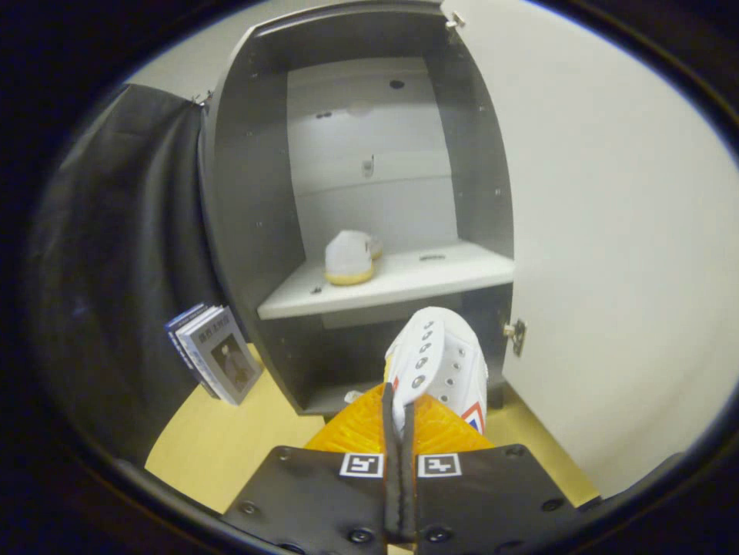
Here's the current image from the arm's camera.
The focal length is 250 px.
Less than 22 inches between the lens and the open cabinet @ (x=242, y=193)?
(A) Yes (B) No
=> A
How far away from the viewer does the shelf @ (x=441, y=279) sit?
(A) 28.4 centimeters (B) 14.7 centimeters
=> A
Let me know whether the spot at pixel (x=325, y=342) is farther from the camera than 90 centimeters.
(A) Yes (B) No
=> B
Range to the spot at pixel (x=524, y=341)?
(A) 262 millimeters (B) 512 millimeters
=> A
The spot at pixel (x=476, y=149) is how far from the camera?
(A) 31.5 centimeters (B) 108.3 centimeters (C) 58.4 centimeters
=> A
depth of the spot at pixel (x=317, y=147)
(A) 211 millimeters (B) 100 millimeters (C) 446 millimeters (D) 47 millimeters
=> C
